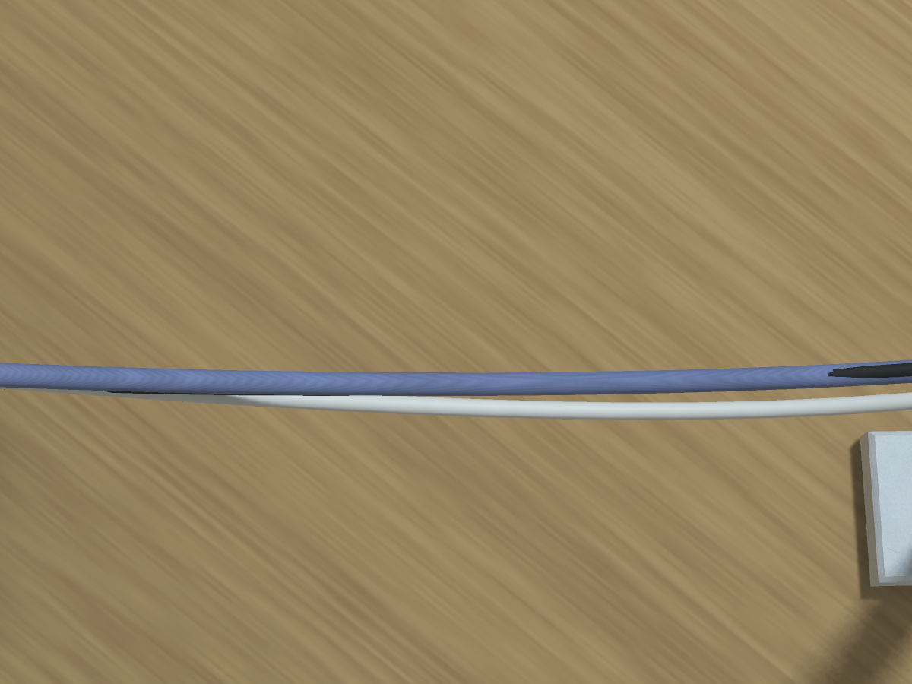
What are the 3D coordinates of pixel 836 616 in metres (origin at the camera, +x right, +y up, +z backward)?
(0.139, -0.100, -0.870)

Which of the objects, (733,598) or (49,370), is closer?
(49,370)

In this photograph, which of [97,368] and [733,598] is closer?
[97,368]

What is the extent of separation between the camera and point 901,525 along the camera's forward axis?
864 mm

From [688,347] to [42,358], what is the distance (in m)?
0.237

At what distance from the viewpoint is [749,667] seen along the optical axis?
86.3cm

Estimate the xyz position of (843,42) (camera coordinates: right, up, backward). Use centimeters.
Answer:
(14.9, 11.5, -91.9)

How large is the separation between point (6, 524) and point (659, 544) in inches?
9.26

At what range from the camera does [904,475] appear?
0.868 m

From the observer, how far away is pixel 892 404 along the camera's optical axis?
2.181 ft

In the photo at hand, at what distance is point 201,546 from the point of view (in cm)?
85.3

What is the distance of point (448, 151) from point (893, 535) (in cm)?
21.7

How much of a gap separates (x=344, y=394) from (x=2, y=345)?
0.927 ft

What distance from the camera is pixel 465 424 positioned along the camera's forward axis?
872 millimetres

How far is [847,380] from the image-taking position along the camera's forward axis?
624 mm

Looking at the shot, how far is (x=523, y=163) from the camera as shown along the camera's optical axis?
896 millimetres

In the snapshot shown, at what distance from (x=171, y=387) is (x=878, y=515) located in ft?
1.148

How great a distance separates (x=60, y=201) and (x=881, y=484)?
31.8cm

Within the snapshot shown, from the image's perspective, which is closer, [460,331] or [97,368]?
[97,368]

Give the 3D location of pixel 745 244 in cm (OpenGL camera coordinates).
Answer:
(10.9, 3.7, -89.7)

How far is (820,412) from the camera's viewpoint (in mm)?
668
